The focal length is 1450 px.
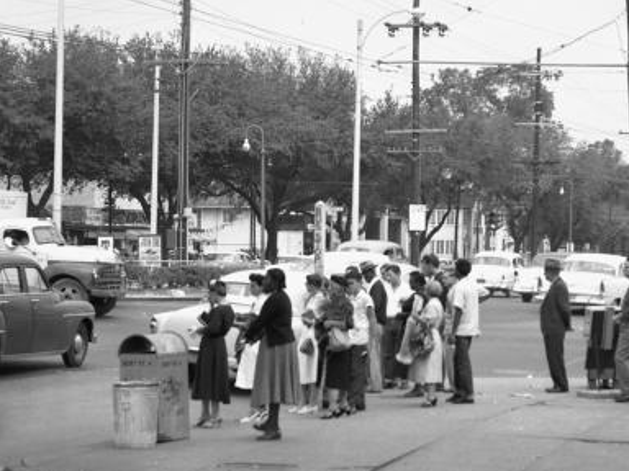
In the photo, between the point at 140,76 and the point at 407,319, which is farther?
the point at 140,76

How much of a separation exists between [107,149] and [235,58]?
11350 mm

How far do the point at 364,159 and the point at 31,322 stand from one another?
43923 millimetres

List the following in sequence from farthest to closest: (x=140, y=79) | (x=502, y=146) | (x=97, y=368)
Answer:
(x=502, y=146) > (x=140, y=79) > (x=97, y=368)

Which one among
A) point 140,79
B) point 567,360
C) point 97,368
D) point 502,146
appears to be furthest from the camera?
point 502,146

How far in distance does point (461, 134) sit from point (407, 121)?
5676 millimetres

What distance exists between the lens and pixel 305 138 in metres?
62.5

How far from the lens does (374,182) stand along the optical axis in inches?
2639

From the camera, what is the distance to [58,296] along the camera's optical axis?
22309 mm

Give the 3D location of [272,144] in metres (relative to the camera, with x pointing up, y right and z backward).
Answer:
(3.81, -1.74, -60.94)

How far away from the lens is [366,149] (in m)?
64.8

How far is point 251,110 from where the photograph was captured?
6199cm

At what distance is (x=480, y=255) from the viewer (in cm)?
5204

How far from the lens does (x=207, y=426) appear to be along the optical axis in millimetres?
15680

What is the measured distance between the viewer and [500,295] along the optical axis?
52.3 metres

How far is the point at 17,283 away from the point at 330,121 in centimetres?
4301

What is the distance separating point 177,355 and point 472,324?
4.13 m

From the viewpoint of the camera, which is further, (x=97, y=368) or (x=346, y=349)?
(x=97, y=368)

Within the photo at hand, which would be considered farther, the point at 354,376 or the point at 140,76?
the point at 140,76

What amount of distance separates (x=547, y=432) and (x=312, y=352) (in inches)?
116

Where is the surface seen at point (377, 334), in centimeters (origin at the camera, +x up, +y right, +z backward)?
(-130, 83, -1912)

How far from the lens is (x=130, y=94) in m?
54.5

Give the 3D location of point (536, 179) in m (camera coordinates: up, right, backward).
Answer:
(2.51, 9.86, -64.08)
